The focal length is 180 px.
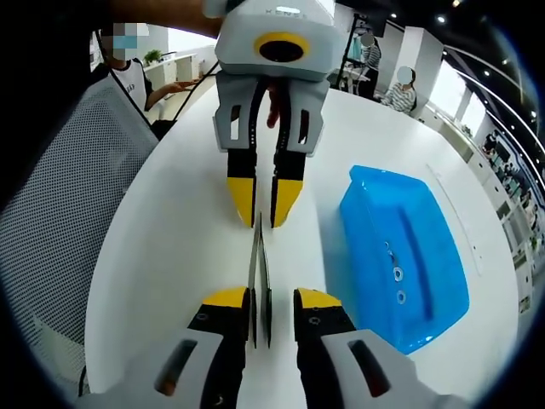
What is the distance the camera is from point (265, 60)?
81 millimetres

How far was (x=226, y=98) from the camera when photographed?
0.11 meters

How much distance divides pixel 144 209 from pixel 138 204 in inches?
0.53

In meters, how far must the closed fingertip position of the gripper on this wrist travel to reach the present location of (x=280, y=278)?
0.02

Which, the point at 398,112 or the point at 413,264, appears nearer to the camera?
the point at 413,264

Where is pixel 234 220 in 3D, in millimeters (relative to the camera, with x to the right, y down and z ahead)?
(-38, 11, 171)

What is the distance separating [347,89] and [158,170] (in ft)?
7.85

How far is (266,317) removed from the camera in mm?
120

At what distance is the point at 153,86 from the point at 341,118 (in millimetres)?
3430

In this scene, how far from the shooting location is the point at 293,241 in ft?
0.54

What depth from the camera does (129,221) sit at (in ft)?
0.50

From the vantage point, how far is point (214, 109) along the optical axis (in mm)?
331

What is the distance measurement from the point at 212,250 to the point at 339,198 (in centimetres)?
15.0

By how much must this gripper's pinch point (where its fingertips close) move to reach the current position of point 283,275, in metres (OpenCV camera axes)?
(0.005, -0.006, 0.017)

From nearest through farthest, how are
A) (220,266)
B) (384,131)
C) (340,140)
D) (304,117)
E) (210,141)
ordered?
(304,117) < (220,266) < (210,141) < (340,140) < (384,131)

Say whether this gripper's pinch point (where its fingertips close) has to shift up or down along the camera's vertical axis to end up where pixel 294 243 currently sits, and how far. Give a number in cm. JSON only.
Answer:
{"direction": "up", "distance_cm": 3.0}

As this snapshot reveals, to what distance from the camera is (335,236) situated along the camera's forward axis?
6.74 inches

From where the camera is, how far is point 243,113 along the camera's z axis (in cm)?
11.6

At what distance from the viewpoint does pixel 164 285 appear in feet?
0.40

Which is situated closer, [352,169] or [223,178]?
[352,169]

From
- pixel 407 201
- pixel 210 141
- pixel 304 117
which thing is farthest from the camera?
pixel 210 141

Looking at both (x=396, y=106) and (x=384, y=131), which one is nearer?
(x=384, y=131)

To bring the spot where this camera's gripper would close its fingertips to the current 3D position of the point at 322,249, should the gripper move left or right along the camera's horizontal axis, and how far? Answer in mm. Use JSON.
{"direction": "right", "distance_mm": 42}

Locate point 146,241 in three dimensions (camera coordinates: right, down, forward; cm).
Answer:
(-12.4, 3.3, 14.3)

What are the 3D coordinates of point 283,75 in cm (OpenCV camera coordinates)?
(0.7, -9.4, 10.2)

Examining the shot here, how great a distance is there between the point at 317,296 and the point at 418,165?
1.299 feet

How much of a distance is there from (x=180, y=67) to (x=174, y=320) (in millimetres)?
4348
